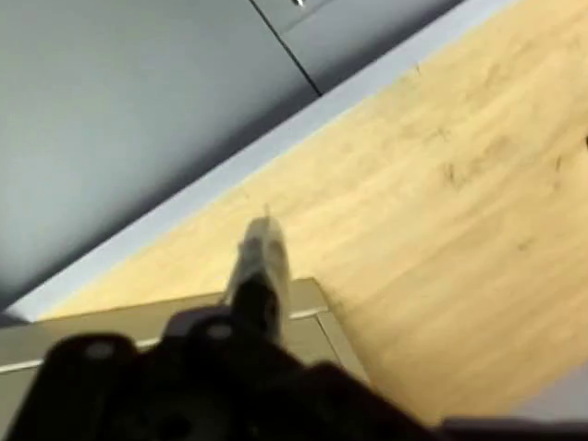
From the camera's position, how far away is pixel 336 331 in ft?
1.825

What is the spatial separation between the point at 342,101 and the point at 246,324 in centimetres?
36.9

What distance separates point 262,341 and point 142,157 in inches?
19.54

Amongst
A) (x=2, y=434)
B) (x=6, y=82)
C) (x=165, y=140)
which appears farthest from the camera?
(x=6, y=82)

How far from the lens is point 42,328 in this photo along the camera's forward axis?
1.709ft

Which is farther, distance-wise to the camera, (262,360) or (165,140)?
(165,140)

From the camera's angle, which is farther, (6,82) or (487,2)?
(6,82)

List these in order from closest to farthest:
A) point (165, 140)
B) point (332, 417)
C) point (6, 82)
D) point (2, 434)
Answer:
point (332, 417) < point (2, 434) < point (165, 140) < point (6, 82)

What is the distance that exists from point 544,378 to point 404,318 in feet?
1.153

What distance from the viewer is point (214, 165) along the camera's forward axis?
54.7cm

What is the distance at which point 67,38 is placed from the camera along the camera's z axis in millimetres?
740

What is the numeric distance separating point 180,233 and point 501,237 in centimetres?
31.4

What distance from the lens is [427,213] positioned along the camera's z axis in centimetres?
57.6

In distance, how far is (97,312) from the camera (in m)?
0.534

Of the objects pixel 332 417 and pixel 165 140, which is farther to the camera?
pixel 165 140

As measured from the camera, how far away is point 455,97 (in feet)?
1.620

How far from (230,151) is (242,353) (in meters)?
0.447

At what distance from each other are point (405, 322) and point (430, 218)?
0.488ft

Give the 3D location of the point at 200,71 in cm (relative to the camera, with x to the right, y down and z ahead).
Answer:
(-8.4, -13.4, 61.1)

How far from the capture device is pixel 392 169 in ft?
1.719

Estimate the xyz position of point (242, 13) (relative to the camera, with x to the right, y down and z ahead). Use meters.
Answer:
(-0.047, -0.191, 0.623)

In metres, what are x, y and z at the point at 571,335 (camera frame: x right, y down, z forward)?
(0.352, 0.145, 0.849)

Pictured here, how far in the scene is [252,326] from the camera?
0.401 ft
